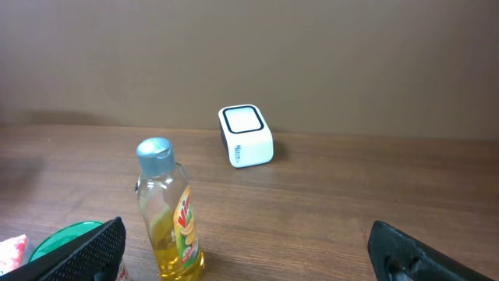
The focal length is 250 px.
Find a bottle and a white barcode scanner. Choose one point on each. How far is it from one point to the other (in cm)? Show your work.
Bottle: at (164, 190), depth ≈ 22.6 cm
White barcode scanner: at (246, 135), depth ≈ 48.3 cm
Gap in the image plane ≈ 9.2 cm
Depth gap = 48.3 − 22.6 = 25.7 cm
Straight-line distance = √(gap in the image plane² + depth gap²) = √(9.2² + 25.7²) = 27.3 cm
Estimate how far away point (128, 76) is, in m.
0.653
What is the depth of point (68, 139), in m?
0.665
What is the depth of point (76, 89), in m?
0.707
